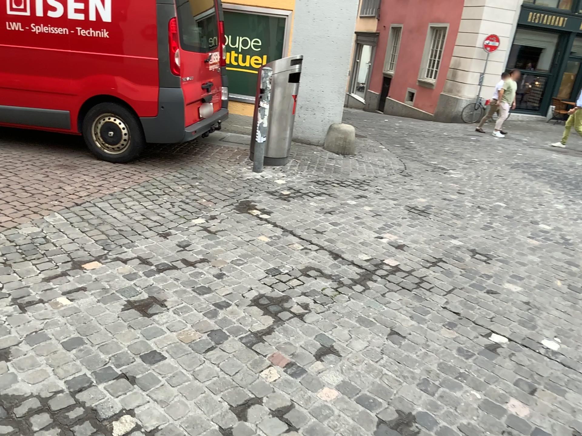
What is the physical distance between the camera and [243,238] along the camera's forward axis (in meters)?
3.71

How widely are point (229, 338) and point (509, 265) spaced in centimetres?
237

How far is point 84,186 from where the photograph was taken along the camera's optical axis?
4430 mm

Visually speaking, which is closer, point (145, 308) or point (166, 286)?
point (145, 308)

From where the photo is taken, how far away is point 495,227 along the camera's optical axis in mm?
4566

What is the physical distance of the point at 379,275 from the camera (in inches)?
131

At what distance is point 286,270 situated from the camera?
326cm

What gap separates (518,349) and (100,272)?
8.04ft

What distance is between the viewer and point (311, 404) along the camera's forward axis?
2.05 m

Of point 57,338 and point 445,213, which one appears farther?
point 445,213

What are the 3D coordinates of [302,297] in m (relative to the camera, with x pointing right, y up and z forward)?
(0.10, -0.48, 2.93)

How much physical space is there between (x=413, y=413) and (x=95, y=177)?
3812 mm

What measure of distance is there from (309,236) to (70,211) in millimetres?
1912

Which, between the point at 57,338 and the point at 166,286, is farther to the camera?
the point at 166,286

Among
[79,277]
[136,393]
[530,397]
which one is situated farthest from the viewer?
[79,277]

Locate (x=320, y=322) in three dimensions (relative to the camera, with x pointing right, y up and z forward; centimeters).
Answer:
(19, -58, 268)

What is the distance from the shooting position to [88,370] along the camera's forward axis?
83.3 inches

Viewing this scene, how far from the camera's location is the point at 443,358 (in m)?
2.46

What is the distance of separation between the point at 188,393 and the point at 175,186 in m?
3.02

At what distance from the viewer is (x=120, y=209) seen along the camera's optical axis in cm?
402

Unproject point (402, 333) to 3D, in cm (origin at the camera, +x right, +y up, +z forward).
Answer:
(63, -63, 264)

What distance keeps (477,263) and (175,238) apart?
7.50ft

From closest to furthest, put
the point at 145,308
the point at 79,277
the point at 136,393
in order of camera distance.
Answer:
the point at 136,393 → the point at 145,308 → the point at 79,277
